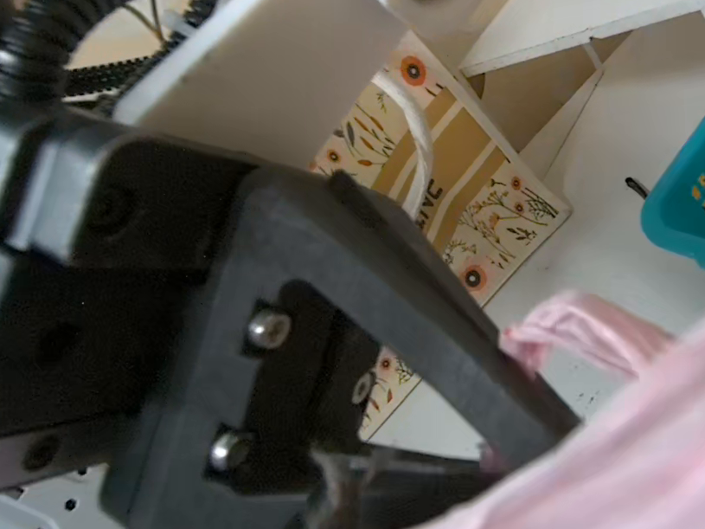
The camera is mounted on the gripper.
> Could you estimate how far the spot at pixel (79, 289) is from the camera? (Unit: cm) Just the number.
11.1
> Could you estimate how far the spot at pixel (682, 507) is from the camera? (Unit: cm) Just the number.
7.3
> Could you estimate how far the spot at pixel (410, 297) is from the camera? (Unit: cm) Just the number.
10.7
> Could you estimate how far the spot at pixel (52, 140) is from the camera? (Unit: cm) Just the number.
10.2
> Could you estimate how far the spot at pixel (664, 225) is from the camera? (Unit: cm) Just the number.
32.1
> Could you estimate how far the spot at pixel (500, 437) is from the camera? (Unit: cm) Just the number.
10.2
